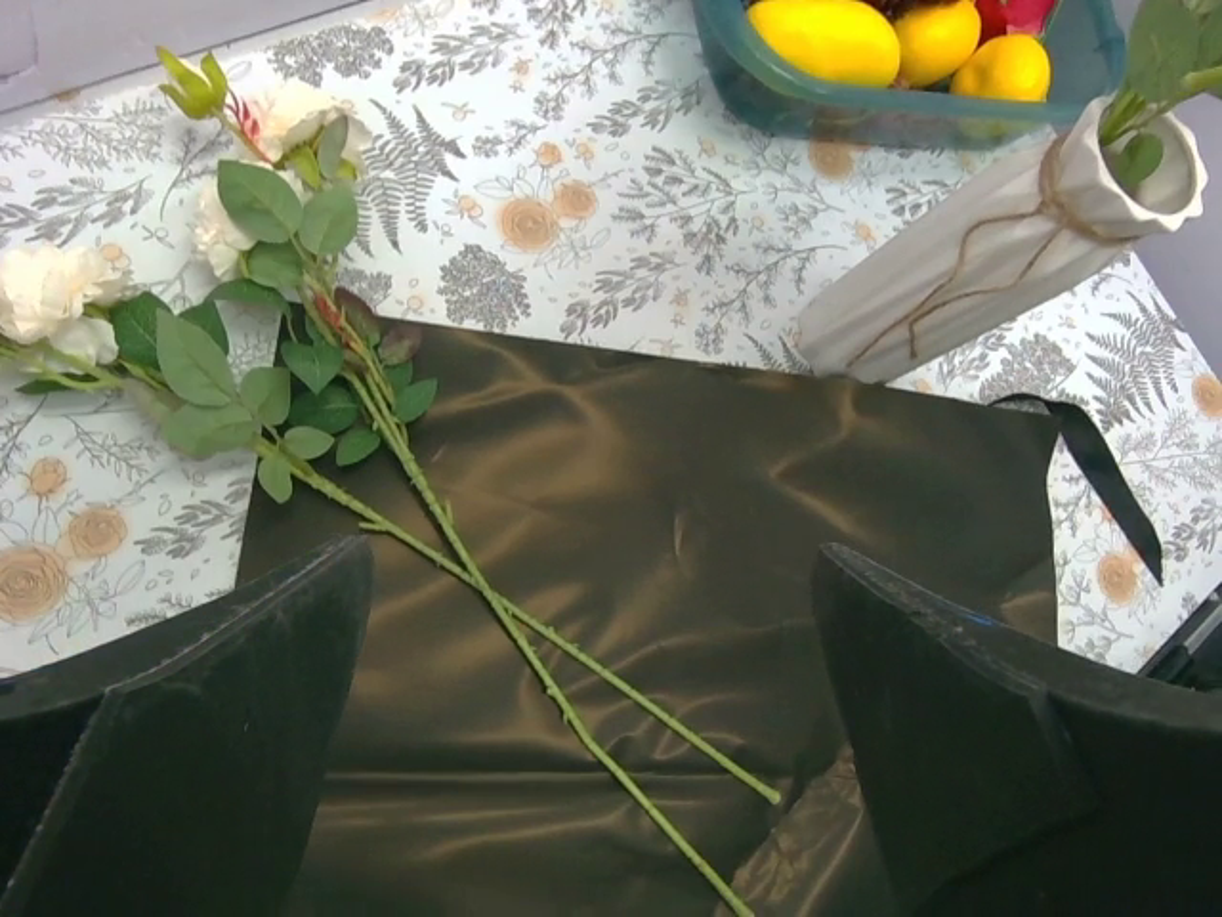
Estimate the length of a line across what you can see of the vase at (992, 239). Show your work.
Actual size ≈ 7.6 cm
Opposite edges: (963, 186), (1032, 309)
Size in pixels = √((1032 − 963)² + (309 − 186)²) = 141 px
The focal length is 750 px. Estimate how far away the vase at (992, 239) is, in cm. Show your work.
Depth = focal length × actual size ÷ size in pixels = 750 × 7.6 ÷ 141 = 40.4 cm
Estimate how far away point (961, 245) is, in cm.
39.5
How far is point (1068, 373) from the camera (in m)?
0.620
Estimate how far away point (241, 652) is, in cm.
9.6
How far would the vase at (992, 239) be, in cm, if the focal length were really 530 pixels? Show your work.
Depth = focal length × actual size ÷ size in pixels = 530 × 7.6 ÷ 141 = 28.6 cm
